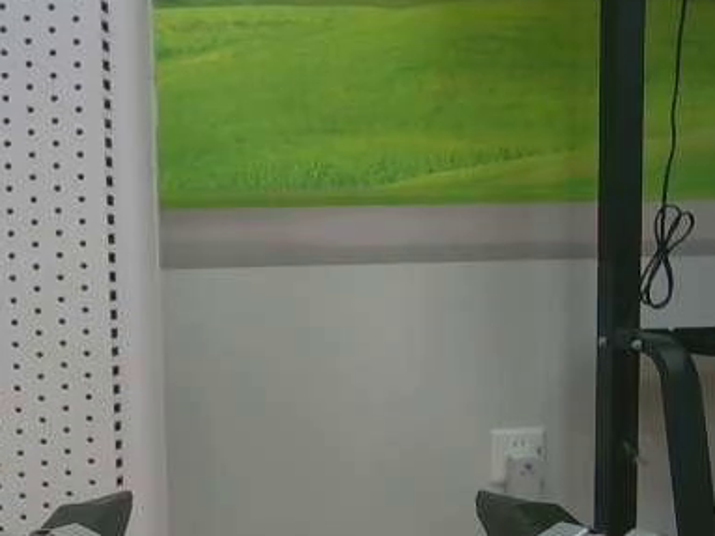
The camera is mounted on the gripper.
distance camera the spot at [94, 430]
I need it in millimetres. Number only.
514
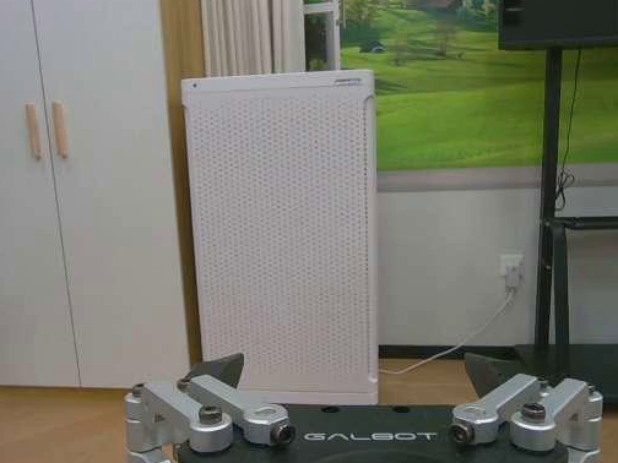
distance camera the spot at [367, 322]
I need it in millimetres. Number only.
1448
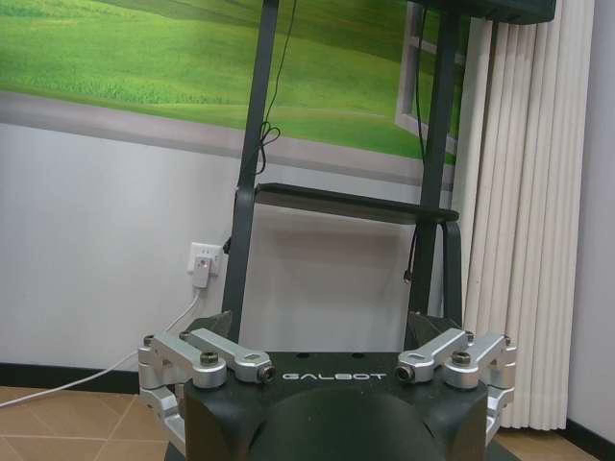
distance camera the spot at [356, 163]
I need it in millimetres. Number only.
1141
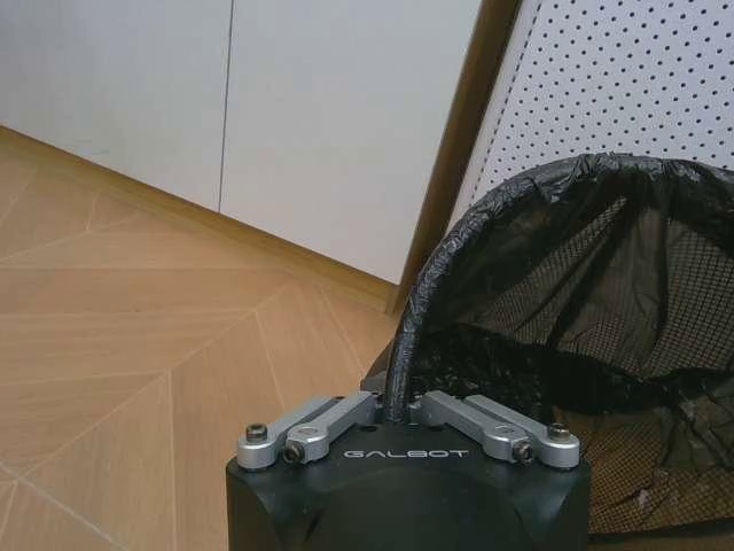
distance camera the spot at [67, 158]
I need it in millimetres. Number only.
1078
